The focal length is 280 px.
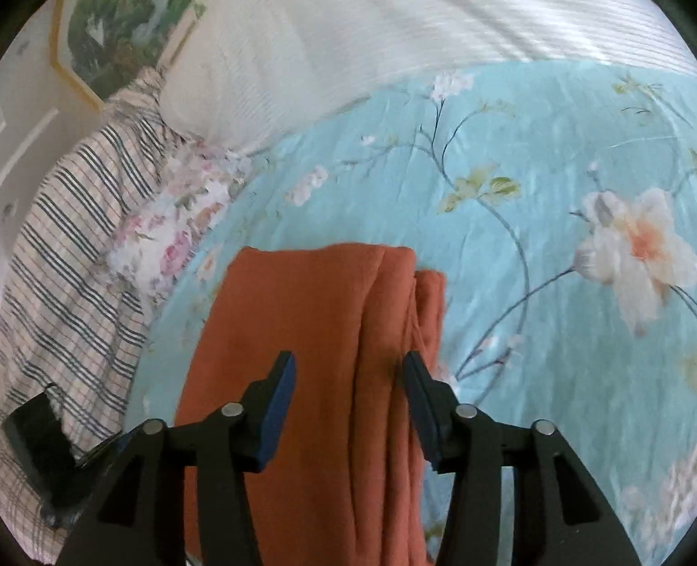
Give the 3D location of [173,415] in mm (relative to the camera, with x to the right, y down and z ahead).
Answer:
(-239, 180, 292)

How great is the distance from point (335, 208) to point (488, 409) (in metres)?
0.250

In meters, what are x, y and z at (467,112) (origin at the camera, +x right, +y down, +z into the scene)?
(0.131, -0.188, 0.242)

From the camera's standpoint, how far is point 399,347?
139mm

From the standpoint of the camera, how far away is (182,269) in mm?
533

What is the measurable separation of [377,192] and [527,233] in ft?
0.513

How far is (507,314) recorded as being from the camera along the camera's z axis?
15.5cm

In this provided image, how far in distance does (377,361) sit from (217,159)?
2.171ft

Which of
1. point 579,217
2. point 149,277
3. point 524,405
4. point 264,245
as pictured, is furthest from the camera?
point 149,277

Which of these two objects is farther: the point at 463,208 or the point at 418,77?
the point at 418,77

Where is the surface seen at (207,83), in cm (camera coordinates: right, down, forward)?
(-28.5, -40.6, 39.9)

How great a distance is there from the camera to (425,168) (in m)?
0.248

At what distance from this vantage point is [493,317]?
16.1 cm

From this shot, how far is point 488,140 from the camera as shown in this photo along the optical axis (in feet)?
0.705

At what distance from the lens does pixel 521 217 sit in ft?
0.574

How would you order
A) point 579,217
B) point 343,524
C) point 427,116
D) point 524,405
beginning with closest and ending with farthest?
point 343,524 < point 524,405 < point 579,217 < point 427,116

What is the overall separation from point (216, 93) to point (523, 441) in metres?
0.650

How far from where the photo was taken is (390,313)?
0.146 meters

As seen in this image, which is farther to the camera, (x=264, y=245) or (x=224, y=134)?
(x=224, y=134)

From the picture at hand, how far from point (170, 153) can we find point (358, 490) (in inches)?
32.56

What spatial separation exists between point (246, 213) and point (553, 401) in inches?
18.97

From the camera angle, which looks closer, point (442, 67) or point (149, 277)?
point (442, 67)

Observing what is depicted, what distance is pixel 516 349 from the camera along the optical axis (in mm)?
141
